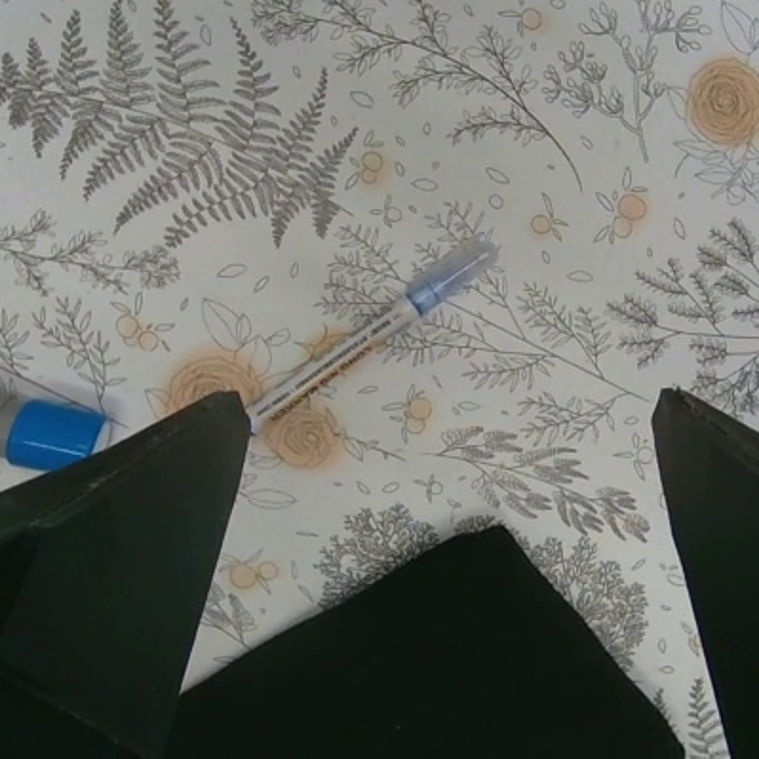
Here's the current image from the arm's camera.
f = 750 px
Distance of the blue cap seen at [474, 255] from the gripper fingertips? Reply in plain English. Straight-line range from the fingertips to the blue cap seen at [474, 255]: 18.0 cm.
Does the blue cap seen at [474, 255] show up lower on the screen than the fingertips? No.
